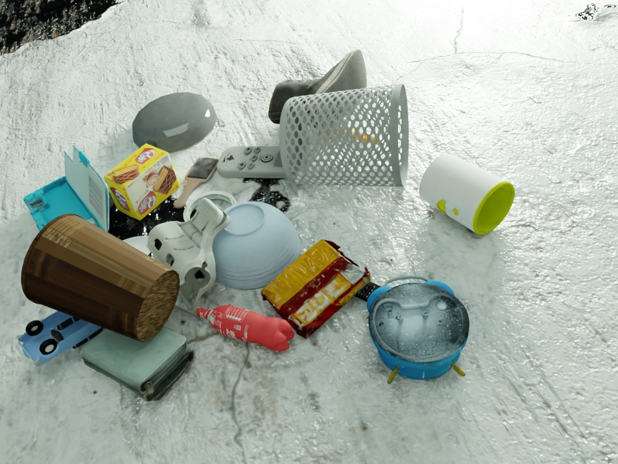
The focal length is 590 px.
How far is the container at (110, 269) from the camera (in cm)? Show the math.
Endpoints: (30, 245), (170, 315)
Actual span ≈ 20.8 cm
Apparent span = √((170 - 30)² + (315 - 245)²) = 157 px
Depth = focal length · actual span / apparent span = 590 · 20.8 / 157 = 78.2 cm
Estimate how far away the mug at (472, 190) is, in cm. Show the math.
Endpoints: (424, 173), (507, 214)
Actual span ≈ 13.4 cm
Apparent span = √((507 - 424)² + (214 - 173)²) = 93 px
Depth = focal length · actual span / apparent span = 590 · 13.4 / 93 = 85.0 cm
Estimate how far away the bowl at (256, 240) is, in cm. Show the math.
Endpoints: (212, 245), (301, 245)
Actual span ≈ 13.4 cm
Apparent span = 301 - 212 = 89 px
Depth = focal length · actual span / apparent span = 590 · 13.4 / 89 = 88.8 cm
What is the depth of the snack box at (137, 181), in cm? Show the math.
Endpoints: (113, 202), (170, 157)
Actual span ≈ 12.7 cm
Apparent span = √((170 - 113)² + (202 - 157)²) = 73 px
Depth = focal length · actual span / apparent span = 590 · 12.7 / 73 = 102.6 cm
